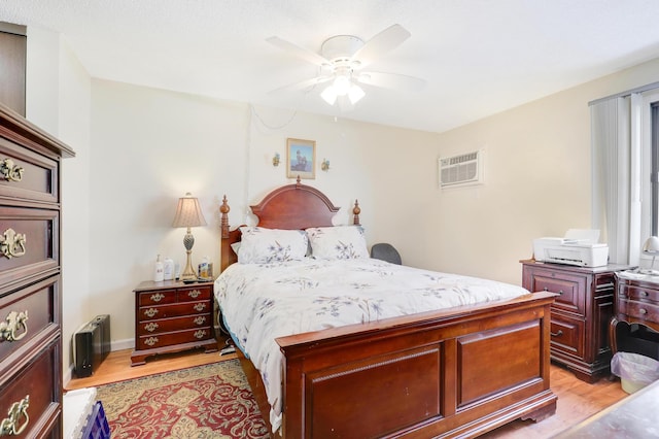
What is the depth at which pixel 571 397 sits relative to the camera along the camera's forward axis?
2100 mm

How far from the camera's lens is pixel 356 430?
52.0 inches

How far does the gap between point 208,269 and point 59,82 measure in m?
1.84

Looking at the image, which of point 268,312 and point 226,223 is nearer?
point 268,312

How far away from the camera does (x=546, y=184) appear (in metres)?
3.10

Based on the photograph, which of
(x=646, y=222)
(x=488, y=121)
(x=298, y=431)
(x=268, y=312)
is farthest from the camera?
(x=488, y=121)

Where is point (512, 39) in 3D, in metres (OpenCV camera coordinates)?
(1.28, -1.25, 2.16)

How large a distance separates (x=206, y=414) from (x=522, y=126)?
386 cm

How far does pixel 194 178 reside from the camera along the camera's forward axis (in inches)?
123

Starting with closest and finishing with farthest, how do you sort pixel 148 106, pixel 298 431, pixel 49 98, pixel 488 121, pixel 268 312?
pixel 298 431, pixel 268 312, pixel 49 98, pixel 148 106, pixel 488 121

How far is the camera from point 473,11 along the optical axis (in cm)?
187

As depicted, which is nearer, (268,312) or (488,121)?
(268,312)

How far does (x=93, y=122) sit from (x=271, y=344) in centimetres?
276

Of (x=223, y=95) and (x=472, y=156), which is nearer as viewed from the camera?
(x=223, y=95)

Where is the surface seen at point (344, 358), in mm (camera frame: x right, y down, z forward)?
(63, 583, 1301)

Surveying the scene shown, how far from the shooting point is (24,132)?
68 cm

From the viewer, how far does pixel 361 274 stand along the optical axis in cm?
232

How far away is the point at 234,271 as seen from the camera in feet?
8.81

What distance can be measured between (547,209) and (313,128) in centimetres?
265

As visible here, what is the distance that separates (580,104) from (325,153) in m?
2.54

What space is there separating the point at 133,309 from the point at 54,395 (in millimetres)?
2370

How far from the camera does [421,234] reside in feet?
14.4

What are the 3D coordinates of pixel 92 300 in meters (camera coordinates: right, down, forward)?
(-2.12, 0.72, 2.76)
